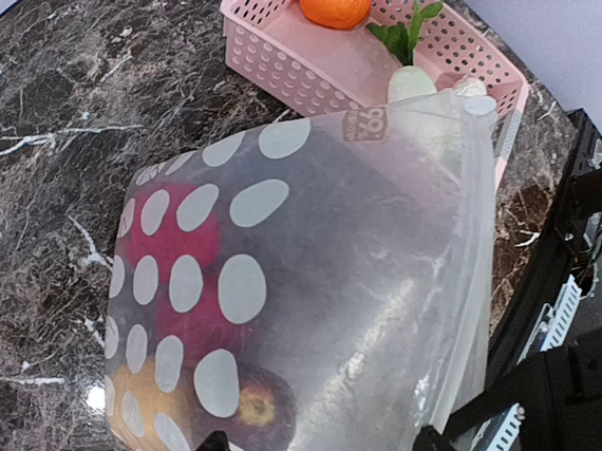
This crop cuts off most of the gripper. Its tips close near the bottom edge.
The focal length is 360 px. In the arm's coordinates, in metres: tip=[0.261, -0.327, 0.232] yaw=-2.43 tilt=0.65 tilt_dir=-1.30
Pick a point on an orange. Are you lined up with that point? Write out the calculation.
Orange: at (341, 15)
Going straight down, the gripper lands at: (244, 358)
Error right in the image: about 0.087 m
Error up in the image: about 0.353 m
Image right, in the arm's axes = (cos(yaw), sin(yaw)) = (cos(-2.43), sin(-2.43)) = (-0.757, -0.653)
Image up, in the arm's axes = (-sin(yaw), cos(yaw)) = (0.653, -0.757)
Move = error right * image right + error up * image up = 0.087 * (-0.757, -0.653) + 0.353 * (0.653, -0.757) = (0.165, -0.324) m
Target = tip + move = (0.261, -0.327) + (0.165, -0.324) = (0.426, -0.651) m
Distance to move = sqrt(0.165^2 + (-0.324)^2) = 0.364 m
Lined up (within 0.02 m)? 0.364 >= 0.02, so no
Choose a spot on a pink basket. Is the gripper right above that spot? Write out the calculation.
Pink basket: at (318, 76)
Going straight down, the gripper lands at: (244, 358)
Error right in the image: about 0.047 m
Error up in the image: about 0.230 m
Image right, in the arm's axes = (cos(yaw), sin(yaw)) = (cos(-2.43), sin(-2.43)) = (-0.757, -0.653)
Image up, in the arm's axes = (-sin(yaw), cos(yaw)) = (0.653, -0.757)
Move = error right * image right + error up * image up = 0.047 * (-0.757, -0.653) + 0.230 * (0.653, -0.757) = (0.115, -0.205) m
Target = tip + move = (0.261, -0.327) + (0.115, -0.205) = (0.376, -0.532) m
Distance to move = sqrt(0.115^2 + (-0.205)^2) = 0.235 m
Lined up (within 0.02 m)? 0.235 >= 0.02, so no
